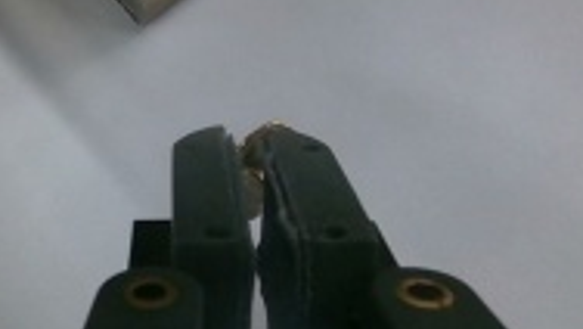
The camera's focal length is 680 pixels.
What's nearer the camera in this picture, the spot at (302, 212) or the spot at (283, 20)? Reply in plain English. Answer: The spot at (302, 212) is nearer.
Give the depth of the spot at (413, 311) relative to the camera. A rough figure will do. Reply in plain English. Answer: The camera is 0.07 m from the spot at (413, 311).
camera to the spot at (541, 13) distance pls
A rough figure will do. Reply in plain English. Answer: It's roughly 0.17 m from the lens.
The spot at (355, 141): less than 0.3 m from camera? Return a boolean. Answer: true
